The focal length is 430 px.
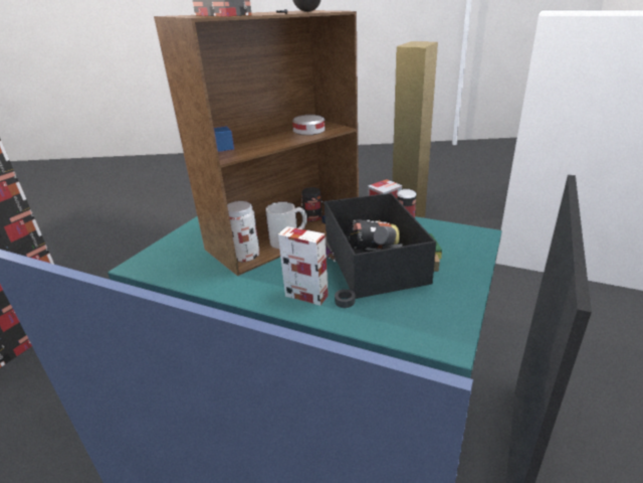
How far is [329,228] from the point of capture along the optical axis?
3.906 feet

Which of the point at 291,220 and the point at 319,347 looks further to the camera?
the point at 291,220

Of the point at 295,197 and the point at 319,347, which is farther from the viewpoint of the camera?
the point at 295,197

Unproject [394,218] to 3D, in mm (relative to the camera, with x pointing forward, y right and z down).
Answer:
(1228, 211, -66)

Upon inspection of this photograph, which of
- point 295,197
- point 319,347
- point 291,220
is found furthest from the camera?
point 295,197

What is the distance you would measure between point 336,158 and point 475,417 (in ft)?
3.211

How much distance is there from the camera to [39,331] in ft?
3.231

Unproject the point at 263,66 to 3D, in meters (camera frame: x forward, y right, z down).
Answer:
(1.156, -0.152, -0.463)

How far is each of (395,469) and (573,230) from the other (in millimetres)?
580

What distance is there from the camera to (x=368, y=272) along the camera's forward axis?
97.5cm

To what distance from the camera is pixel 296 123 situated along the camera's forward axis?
3.763 feet

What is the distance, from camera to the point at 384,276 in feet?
3.250

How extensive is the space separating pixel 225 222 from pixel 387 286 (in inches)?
16.40

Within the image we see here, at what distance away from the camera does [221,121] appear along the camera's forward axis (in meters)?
1.139

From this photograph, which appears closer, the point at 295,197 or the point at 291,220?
the point at 291,220

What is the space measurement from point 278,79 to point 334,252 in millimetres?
498

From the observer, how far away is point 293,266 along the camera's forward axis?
0.972 metres

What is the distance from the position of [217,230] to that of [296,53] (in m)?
0.539

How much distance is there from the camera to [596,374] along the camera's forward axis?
1.530m

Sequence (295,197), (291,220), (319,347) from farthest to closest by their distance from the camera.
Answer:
1. (295,197)
2. (291,220)
3. (319,347)

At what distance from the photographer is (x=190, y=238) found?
1307 mm

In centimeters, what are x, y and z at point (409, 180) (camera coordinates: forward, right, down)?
(237.1, 49.3, -34.1)

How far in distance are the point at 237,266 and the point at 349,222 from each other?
343 mm
